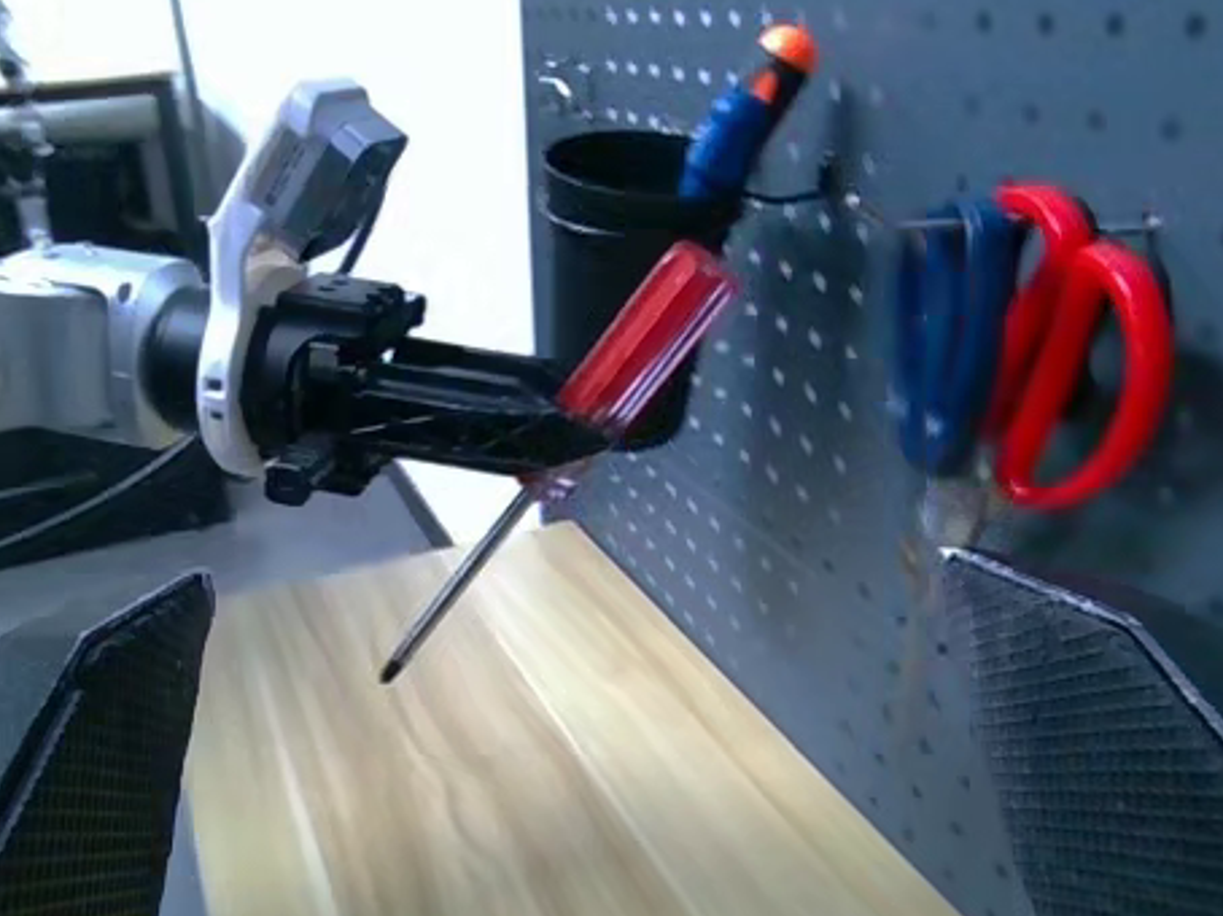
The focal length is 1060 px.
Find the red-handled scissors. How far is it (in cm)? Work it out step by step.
Location: (1092, 276)
Edge pixels: (1075, 501), (1088, 213)
Span in pixels = √((1088 − 1075)² + (501 − 213)²) = 288 px
True span ≈ 7.6 cm
Depth = focal length × true span / span in pixels = 1060 × 7.6 / 288 = 28.0 cm
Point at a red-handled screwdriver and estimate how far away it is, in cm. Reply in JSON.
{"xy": [685, 295], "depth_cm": 29.2}
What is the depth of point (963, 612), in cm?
10.2
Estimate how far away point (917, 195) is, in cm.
35.5
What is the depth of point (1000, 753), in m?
0.094
